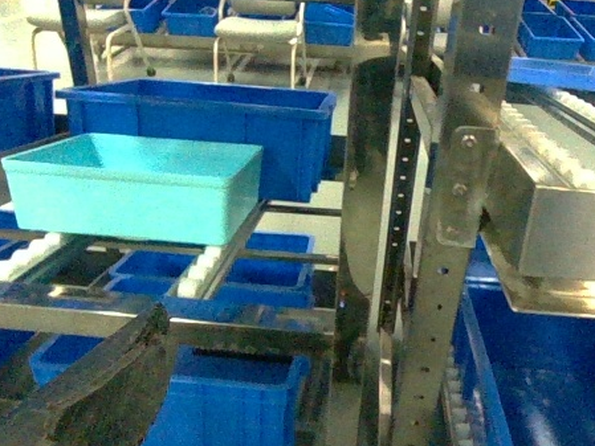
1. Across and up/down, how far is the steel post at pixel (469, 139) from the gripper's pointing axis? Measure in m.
Right 0.097 m, down 0.122 m.
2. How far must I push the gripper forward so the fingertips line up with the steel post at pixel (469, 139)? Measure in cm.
About 37.7 cm.
